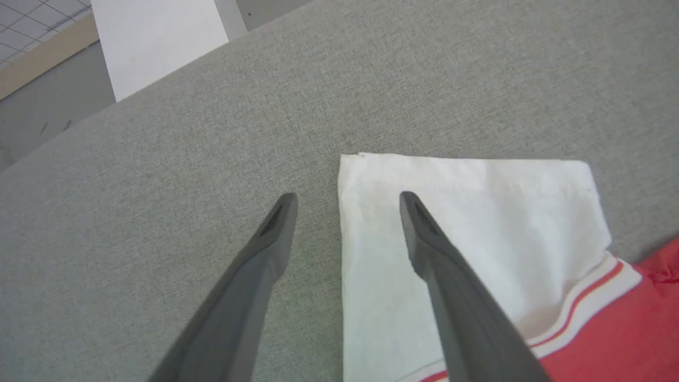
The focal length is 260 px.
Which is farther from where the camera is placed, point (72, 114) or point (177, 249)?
point (72, 114)

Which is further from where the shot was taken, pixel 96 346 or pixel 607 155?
pixel 96 346

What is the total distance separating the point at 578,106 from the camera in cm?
12.9

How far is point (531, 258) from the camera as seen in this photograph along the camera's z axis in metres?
0.124

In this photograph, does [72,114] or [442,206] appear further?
[72,114]

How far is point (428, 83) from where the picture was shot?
14.3cm

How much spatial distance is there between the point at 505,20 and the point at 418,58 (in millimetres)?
54

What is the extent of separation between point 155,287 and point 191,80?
5.27 inches

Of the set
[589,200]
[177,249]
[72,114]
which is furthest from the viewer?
[72,114]

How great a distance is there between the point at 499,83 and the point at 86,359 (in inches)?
11.96

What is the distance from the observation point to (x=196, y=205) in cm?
15.4

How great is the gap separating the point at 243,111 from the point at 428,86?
11.0 centimetres

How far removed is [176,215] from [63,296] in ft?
0.345

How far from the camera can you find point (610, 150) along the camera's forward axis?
4.90 inches

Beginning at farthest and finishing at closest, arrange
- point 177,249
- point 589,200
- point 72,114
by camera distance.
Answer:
point 72,114
point 177,249
point 589,200

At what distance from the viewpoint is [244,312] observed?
0.063 m

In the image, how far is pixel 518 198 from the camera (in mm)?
127

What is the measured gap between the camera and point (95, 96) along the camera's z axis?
616mm

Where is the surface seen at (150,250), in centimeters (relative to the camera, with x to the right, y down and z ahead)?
(-11.5, 4.2, 15.6)

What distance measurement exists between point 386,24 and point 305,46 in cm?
5.1

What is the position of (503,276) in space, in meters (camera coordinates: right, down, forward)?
(0.081, 0.046, 0.124)

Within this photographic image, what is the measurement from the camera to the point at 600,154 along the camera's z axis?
125 mm

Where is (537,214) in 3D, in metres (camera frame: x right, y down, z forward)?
(0.098, 0.016, 0.125)
